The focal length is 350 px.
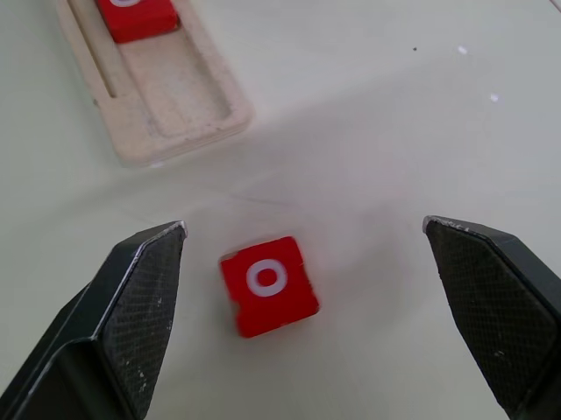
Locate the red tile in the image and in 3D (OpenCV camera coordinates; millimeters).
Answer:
(136, 17), at (-66, -91, 161)

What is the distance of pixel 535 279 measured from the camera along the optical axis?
6.3 cm

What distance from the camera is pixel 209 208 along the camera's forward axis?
0.142m

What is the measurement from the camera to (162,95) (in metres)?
0.157

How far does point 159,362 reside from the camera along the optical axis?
7.7 cm

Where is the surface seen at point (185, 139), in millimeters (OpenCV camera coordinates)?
(-40, -31, 153)

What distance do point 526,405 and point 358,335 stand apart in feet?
0.211

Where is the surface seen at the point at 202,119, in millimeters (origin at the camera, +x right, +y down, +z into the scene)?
(-34, -41, 157)

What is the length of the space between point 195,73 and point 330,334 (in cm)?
13.1

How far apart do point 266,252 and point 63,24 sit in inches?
5.68

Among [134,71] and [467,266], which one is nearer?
[467,266]

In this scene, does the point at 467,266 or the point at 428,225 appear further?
the point at 428,225

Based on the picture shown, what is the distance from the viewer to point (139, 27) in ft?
0.529

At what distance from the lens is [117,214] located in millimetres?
137

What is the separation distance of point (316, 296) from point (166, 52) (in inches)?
5.25

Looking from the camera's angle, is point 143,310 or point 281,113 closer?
point 143,310

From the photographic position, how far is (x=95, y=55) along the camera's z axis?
158 mm

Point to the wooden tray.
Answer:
[166,96]

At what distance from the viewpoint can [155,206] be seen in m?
0.140
